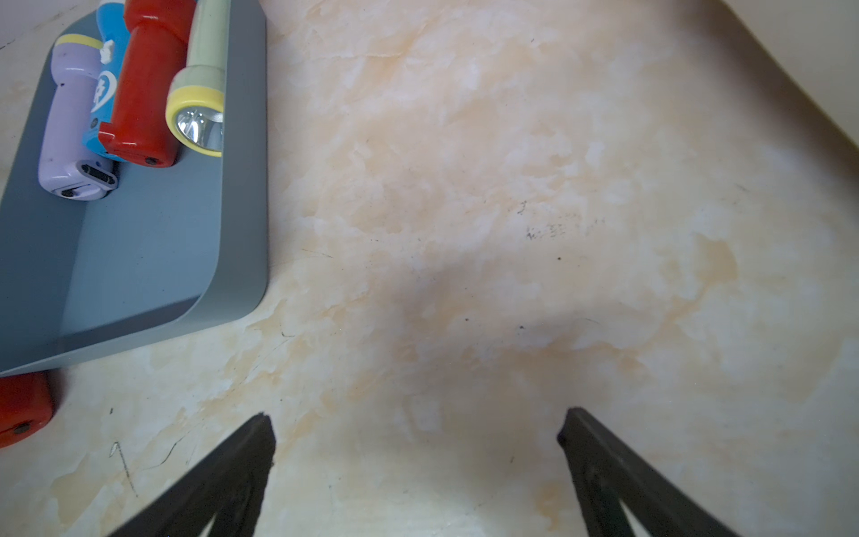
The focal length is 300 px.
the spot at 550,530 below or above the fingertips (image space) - Below
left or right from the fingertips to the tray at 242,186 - Left
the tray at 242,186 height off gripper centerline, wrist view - Up 1.8 in
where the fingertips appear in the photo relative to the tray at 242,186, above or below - Below
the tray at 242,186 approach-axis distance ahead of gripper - 4.3 in
